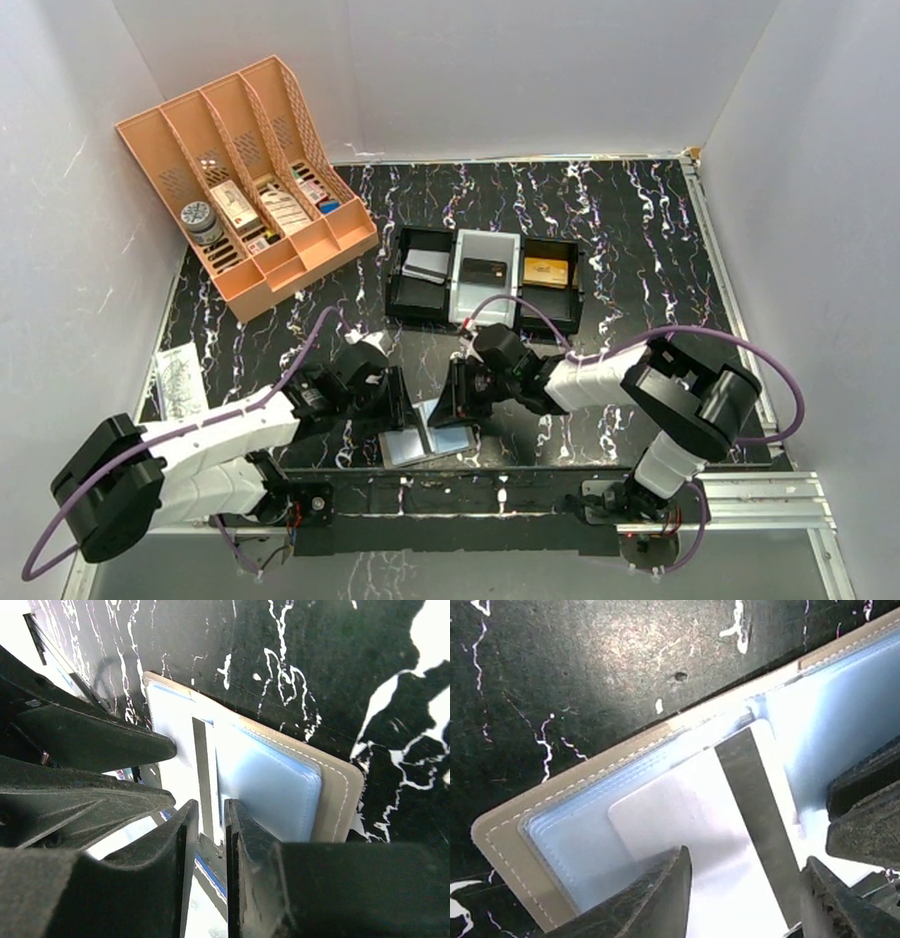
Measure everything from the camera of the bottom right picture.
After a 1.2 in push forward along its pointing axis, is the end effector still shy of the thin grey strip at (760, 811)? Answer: Nope.
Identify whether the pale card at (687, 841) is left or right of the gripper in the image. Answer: Left, that's it.
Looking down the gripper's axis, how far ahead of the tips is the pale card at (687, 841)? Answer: 0.6 cm more.
